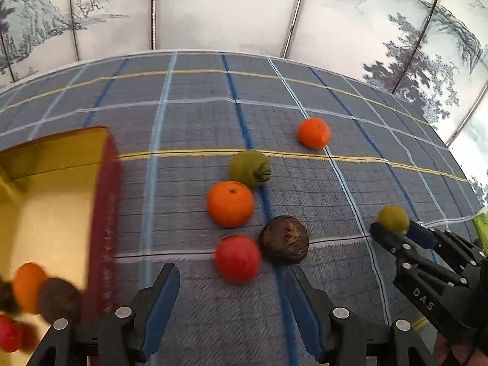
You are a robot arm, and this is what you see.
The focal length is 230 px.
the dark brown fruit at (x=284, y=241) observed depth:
160 millimeters.
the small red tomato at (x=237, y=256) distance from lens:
145 millimeters.
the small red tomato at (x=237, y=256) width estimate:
31 millimeters.
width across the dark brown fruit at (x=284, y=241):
39 millimeters.
